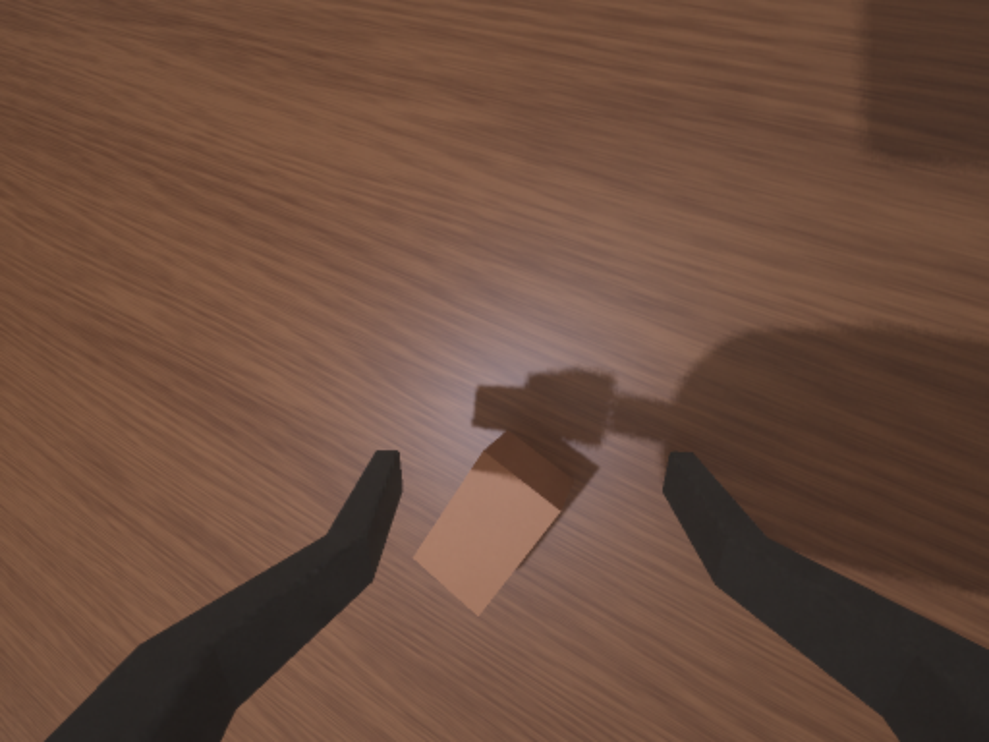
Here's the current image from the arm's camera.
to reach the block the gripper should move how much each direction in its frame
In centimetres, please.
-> Left: 1.1 centimetres, down: 1.9 centimetres, forward: 0.2 centimetres
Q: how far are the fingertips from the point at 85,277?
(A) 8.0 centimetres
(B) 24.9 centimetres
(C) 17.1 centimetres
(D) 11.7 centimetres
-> (B) 24.9 centimetres
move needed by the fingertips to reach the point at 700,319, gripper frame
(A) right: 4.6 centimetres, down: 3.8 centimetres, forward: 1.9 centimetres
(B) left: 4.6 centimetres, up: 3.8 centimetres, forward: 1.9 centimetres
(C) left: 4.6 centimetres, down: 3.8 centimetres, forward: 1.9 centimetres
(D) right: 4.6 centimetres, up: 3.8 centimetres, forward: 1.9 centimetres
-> (D) right: 4.6 centimetres, up: 3.8 centimetres, forward: 1.9 centimetres
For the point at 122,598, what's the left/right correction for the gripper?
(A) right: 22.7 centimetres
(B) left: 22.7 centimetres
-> (B) left: 22.7 centimetres
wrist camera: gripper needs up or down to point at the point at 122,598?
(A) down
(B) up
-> (A) down
